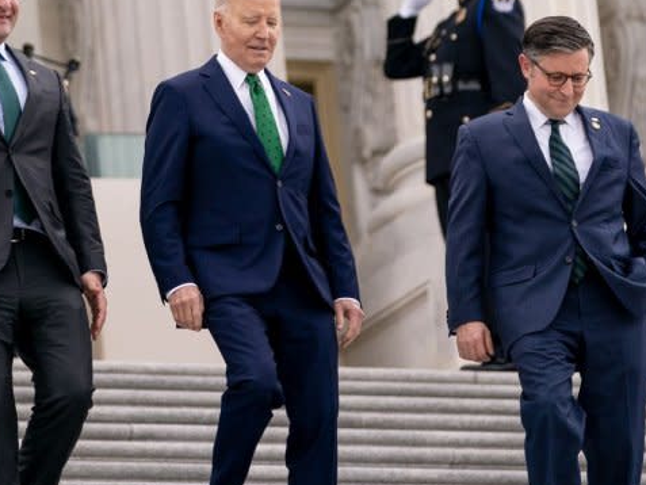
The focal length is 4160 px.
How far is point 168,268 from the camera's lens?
461 inches

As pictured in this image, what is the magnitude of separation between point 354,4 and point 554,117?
22.3 meters

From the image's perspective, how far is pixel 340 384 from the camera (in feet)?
56.9

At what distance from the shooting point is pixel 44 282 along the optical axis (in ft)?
38.0

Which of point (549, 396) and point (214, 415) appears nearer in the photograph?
point (549, 396)

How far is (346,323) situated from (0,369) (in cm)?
109

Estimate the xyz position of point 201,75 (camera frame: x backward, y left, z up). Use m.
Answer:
(-12.17, 0.36, 0.49)

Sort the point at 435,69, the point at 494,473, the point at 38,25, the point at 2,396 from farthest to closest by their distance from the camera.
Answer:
the point at 38,25 → the point at 435,69 → the point at 494,473 → the point at 2,396

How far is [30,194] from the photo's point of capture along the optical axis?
11.7 m

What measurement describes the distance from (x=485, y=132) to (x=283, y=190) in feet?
2.20

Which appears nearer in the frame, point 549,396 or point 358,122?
point 549,396

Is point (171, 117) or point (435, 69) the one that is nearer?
point (171, 117)

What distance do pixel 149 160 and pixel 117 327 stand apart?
8377mm

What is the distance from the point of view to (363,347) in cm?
2300

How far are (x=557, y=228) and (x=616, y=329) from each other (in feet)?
1.15

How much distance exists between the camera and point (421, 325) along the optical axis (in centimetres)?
2194

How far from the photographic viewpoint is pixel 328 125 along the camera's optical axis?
35029 mm

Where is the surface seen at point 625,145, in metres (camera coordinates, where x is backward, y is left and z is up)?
(-12.36, -0.90, 0.29)

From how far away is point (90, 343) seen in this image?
1179cm

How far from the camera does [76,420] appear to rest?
37.8 feet

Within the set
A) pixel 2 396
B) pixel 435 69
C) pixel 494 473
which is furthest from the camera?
pixel 435 69

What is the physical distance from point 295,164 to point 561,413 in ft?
3.67

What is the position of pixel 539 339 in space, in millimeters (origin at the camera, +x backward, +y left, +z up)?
(-11756, -613, -274)
